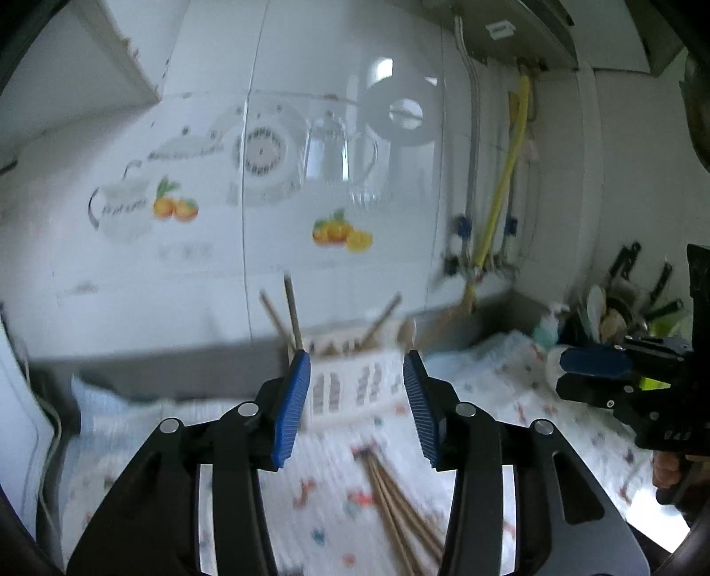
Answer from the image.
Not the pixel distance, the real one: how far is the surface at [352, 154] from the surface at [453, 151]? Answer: around 20.9 cm
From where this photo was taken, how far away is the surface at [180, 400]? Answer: around 33.5 cm
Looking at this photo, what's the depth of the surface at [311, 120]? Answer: around 32.3 cm
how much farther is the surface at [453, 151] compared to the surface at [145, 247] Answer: around 16.5 cm
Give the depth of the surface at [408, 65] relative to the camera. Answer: around 34.7 cm
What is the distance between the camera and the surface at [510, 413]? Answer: around 39.3 cm
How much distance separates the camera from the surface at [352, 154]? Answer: around 36.7 cm
